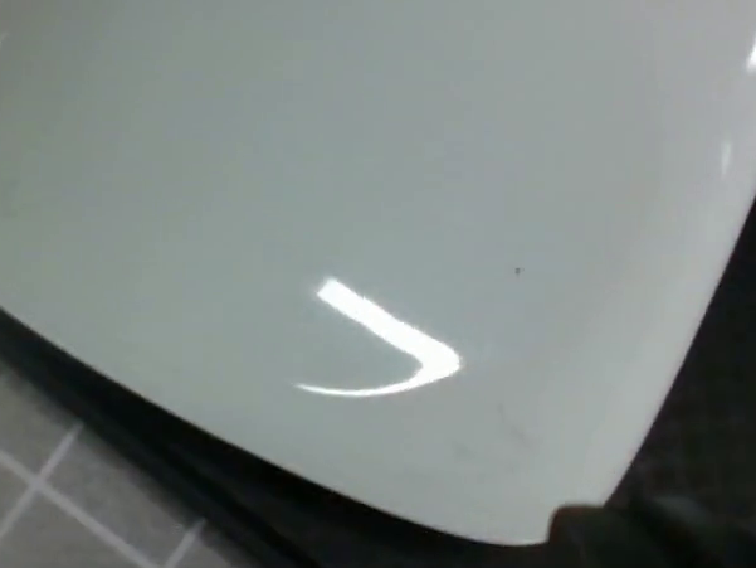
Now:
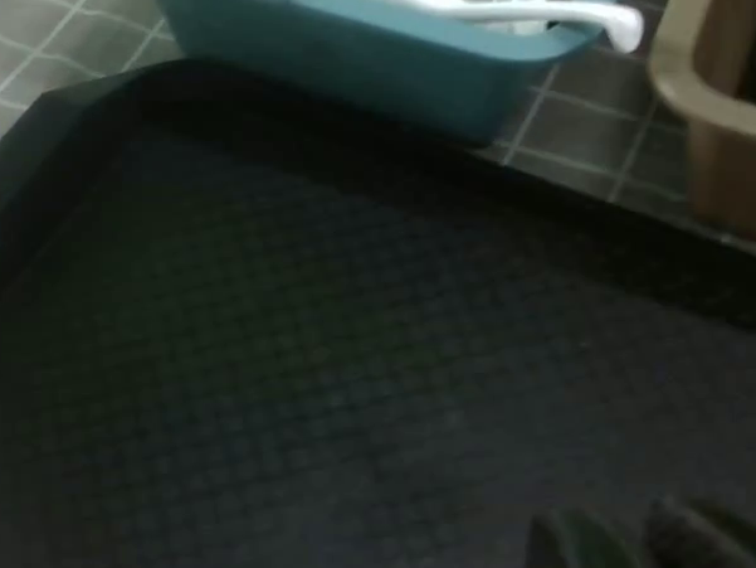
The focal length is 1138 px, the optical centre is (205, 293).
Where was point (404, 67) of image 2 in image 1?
out of view
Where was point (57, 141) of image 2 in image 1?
out of view
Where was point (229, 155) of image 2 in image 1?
out of view
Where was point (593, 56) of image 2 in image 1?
out of view
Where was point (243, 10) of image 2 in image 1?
out of view
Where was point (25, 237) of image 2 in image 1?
out of view
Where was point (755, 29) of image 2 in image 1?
out of view
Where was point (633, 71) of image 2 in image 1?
out of view
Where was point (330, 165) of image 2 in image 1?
out of view
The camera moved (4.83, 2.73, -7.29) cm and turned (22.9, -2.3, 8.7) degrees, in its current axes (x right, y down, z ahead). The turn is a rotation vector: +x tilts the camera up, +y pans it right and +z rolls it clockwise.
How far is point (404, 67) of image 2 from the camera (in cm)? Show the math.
In image 1: out of view, so can't triangulate
Depth by eye: about 48.5 cm
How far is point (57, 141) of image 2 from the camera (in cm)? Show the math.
In image 1: out of view, so can't triangulate
Depth by eye: about 51.6 cm
